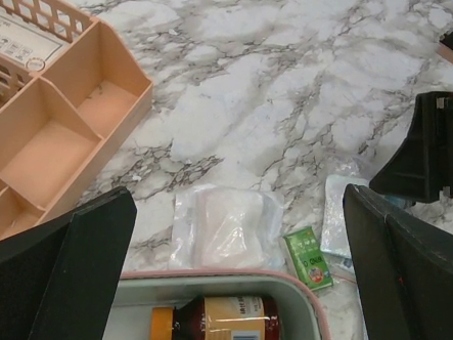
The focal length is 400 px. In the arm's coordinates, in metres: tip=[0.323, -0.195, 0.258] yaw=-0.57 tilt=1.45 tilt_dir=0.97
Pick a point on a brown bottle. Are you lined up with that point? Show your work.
Brown bottle: pixel (214, 326)
Going straight down, the gripper lands at: (183, 305)
Offset right in the picture ≈ 0.023 m
Offset up in the picture ≈ -0.017 m
Picture right, in the arm's axes = (cos(yaw), sin(yaw)) = (cos(-0.57), sin(-0.57)) = (0.842, -0.540)
Picture up, in the arm's axes = (-sin(yaw), cos(yaw)) = (0.540, 0.842)
Move = offset right × picture right + offset up × picture up = 0.023 × (0.842, -0.540) + (-0.017) × (0.540, 0.842) = (0.010, -0.027) m
Goal = tip + move = (0.323, -0.195) + (0.010, -0.027) = (0.333, -0.222) m
Length of the move = √(0.010² + (-0.027)²) = 0.029 m
Lined up (within 0.02 m)? 0.029 ≥ 0.02, so no
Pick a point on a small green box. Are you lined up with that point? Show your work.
Small green box: pixel (302, 246)
Going straight down, the gripper lands at: (183, 305)
Offset right in the picture ≈ 0.108 m
Offset up in the picture ≈ 0.061 m
Picture right, in the arm's axes = (cos(yaw), sin(yaw)) = (cos(-0.57), sin(-0.57)) = (0.842, -0.540)
Picture up, in the arm's axes = (-sin(yaw), cos(yaw)) = (0.540, 0.842)
Move = offset right × picture right + offset up × picture up = 0.108 × (0.842, -0.540) + 0.061 × (0.540, 0.842) = (0.124, -0.007) m
Goal = tip + move = (0.323, -0.195) + (0.124, -0.007) = (0.447, -0.202) m
Length of the move = √(0.124² + (-0.007)²) = 0.124 m
Lined up (within 0.02 m)? 0.124 ≥ 0.02, so no
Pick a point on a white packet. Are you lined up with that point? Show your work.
White packet: pixel (225, 228)
Going straight down, the gripper lands at: (183, 305)
Offset right in the picture ≈ 0.033 m
Offset up in the picture ≈ 0.070 m
Picture right, in the arm's axes = (cos(yaw), sin(yaw)) = (cos(-0.57), sin(-0.57)) = (0.842, -0.540)
Picture up, in the arm's axes = (-sin(yaw), cos(yaw)) = (0.540, 0.842)
Move = offset right × picture right + offset up × picture up = 0.033 × (0.842, -0.540) + 0.070 × (0.540, 0.842) = (0.066, 0.041) m
Goal = tip + move = (0.323, -0.195) + (0.066, 0.041) = (0.389, -0.154) m
Length of the move = √(0.066² + 0.041²) = 0.078 m
Lined up (within 0.02 m)? 0.078 ≥ 0.02, so no
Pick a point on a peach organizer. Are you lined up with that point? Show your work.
Peach organizer: pixel (59, 121)
Going straight down, the gripper lands at: (183, 305)
Offset right in the picture ≈ -0.129 m
Offset up in the picture ≈ 0.155 m
Picture right, in the arm's axes = (cos(yaw), sin(yaw)) = (cos(-0.57), sin(-0.57)) = (0.842, -0.540)
Picture up, in the arm's axes = (-sin(yaw), cos(yaw)) = (0.540, 0.842)
Move = offset right × picture right + offset up × picture up = -0.129 × (0.842, -0.540) + 0.155 × (0.540, 0.842) = (-0.025, 0.200) m
Goal = tip + move = (0.323, -0.195) + (-0.025, 0.200) = (0.298, 0.005) m
Length of the move = √((-0.025)² + 0.200²) = 0.202 m
Lined up (within 0.02 m)? 0.202 ≥ 0.02, so no
